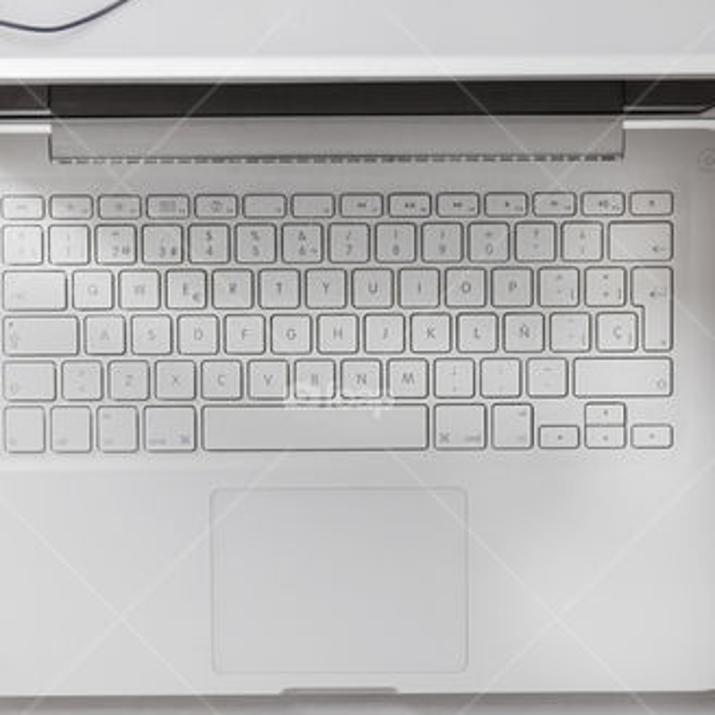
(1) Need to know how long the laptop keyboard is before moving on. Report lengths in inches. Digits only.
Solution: 10.8
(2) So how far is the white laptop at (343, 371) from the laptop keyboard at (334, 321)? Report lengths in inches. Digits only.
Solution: 0.8
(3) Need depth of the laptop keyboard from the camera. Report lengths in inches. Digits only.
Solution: 20.3
